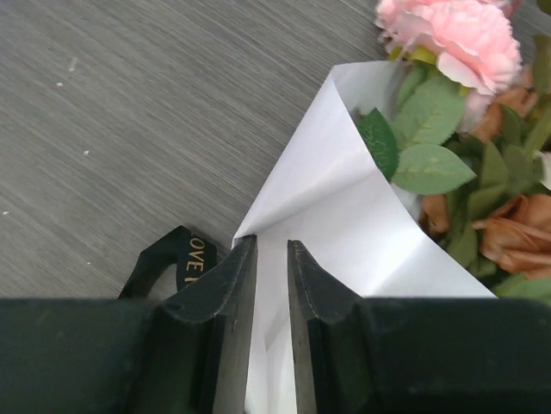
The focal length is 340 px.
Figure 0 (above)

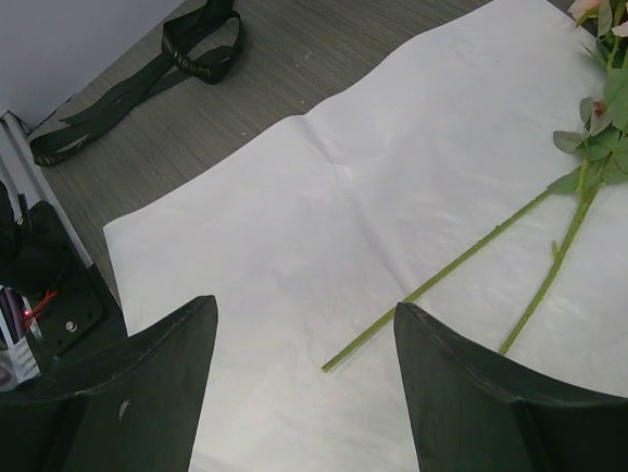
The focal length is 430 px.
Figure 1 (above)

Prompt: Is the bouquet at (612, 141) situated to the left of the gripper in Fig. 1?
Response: nope

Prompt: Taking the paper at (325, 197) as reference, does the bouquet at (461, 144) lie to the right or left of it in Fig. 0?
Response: right

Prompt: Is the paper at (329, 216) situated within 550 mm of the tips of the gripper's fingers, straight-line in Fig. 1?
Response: yep

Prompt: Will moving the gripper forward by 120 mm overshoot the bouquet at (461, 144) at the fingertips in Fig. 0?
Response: yep

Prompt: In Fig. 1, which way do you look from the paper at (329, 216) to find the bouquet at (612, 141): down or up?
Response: up

